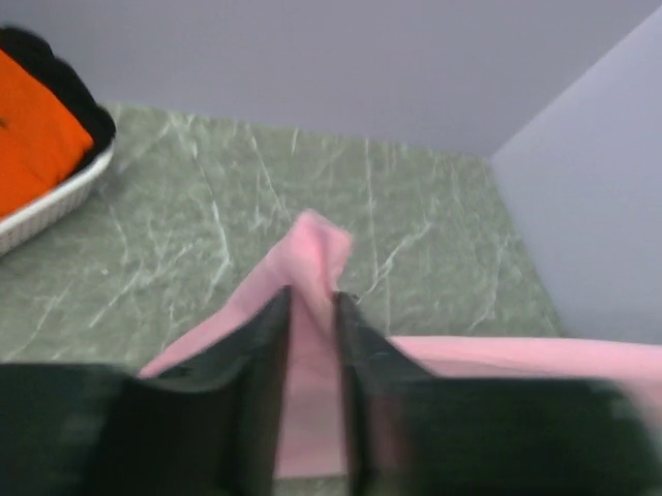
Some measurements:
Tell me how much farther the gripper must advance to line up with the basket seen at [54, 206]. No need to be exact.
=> Approx. 9 inches.
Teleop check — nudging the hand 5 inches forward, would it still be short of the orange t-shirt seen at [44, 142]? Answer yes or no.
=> Yes.
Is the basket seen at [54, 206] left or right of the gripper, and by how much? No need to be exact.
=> Left: 11 inches.
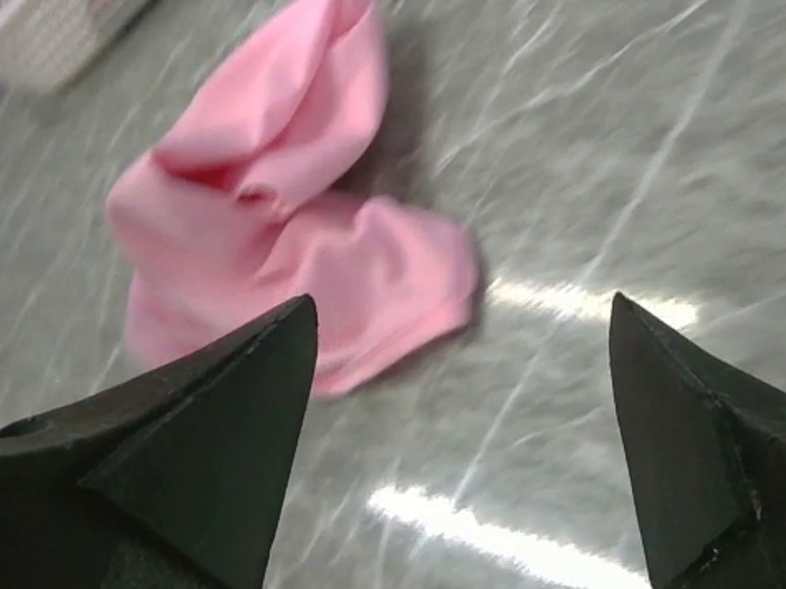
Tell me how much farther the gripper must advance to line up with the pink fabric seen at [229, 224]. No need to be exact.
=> Approx. 5 inches.
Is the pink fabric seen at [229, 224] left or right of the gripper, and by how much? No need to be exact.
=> Left: 5 inches.
